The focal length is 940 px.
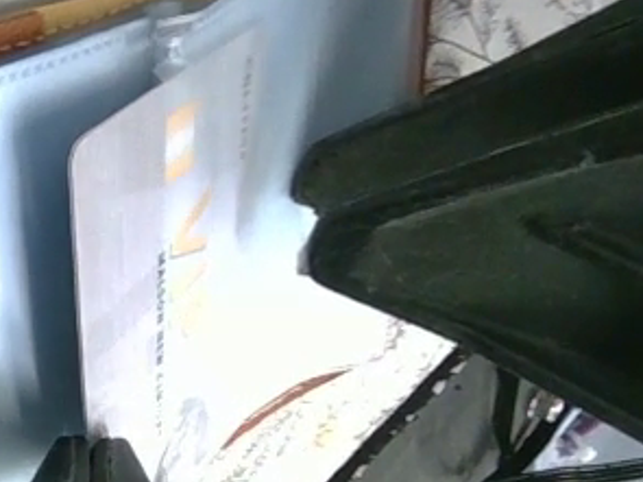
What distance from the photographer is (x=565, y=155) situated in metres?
0.151

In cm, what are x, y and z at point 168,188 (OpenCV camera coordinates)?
(-2.5, -0.8, 15.1)

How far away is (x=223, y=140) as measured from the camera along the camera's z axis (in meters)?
0.161

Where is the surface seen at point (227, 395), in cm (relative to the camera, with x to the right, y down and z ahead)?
(-2.0, 3.3, 19.7)

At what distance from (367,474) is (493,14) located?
13.2cm

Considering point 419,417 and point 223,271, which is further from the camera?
point 419,417

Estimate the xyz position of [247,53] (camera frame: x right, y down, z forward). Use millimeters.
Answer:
(-13, -31, 158)

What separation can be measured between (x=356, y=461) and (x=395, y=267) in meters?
0.135

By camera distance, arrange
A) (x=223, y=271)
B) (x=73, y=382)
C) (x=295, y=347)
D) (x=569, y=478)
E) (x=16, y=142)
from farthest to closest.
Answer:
(x=569, y=478) > (x=295, y=347) > (x=223, y=271) > (x=73, y=382) > (x=16, y=142)

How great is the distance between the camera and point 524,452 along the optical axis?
36.1 centimetres

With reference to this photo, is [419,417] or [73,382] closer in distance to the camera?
[73,382]

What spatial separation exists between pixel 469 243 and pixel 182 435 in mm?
69

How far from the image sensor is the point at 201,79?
0.149 meters

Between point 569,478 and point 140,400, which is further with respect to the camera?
point 569,478

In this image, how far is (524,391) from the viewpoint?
1.126 ft

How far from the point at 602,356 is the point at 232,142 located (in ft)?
0.232

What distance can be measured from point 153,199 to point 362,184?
0.177 ft

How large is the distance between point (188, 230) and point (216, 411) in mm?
53

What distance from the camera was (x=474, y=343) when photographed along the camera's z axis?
0.539 feet

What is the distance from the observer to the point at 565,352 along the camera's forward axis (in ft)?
0.547

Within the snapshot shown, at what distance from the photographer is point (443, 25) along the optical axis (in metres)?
0.224

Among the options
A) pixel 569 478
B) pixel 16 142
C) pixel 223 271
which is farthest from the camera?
pixel 569 478

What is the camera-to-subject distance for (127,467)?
0.392ft
